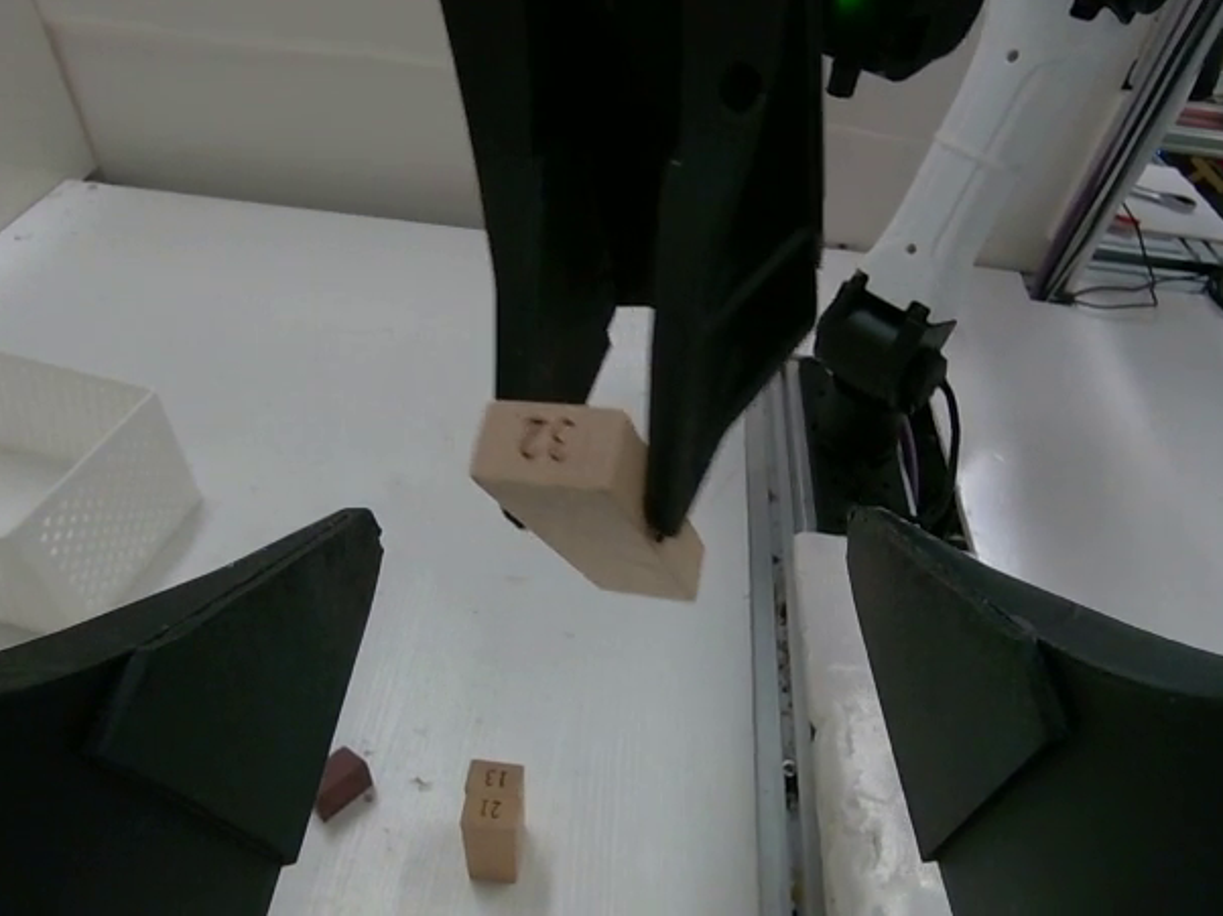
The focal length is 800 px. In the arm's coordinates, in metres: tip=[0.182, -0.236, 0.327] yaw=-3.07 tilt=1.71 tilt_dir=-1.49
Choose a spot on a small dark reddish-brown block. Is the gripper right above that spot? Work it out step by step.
Small dark reddish-brown block: pixel (344, 780)
Spot straight below the gripper: (606, 526)
Error right in the image ≈ -0.117 m
Error up in the image ≈ 0.077 m, after correcting for the viewing angle (in raw pixels, the point is below the landing spot)
Image right, in the arm's axes = (cos(yaw), sin(yaw)) = (cos(-3.07), sin(-3.07)) = (-0.997, -0.072)
Image up, in the arm's axes = (-sin(yaw), cos(yaw)) = (0.072, -0.997)
Move = error right × image right + error up × image up = -0.117 × (-0.997, -0.072) + 0.077 × (0.072, -0.997) = (0.122, -0.068) m
Goal = tip + move = (0.182, -0.236) + (0.122, -0.068) = (0.304, -0.304) m
Length of the move = √(0.122² + (-0.068)²) = 0.140 m
Lined up (within 0.02 m)? 0.140 ≥ 0.02, so no
